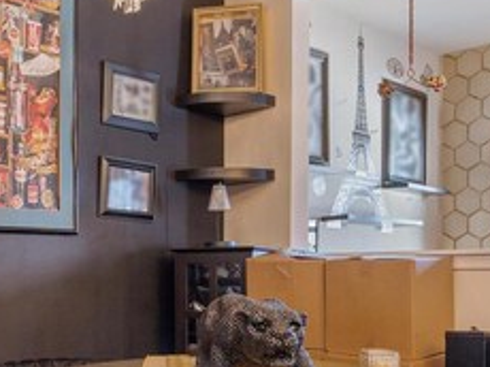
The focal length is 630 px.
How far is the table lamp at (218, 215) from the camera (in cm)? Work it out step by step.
Opposite edges: (217, 182), (222, 245)
Actual size ≈ 32.2 cm
Apparent size = √((222 - 217)² + (245 - 182)²) = 63 px
Depth = focal length × actual size / apparent size = 630 × 32.2 / 63 = 322.0 cm
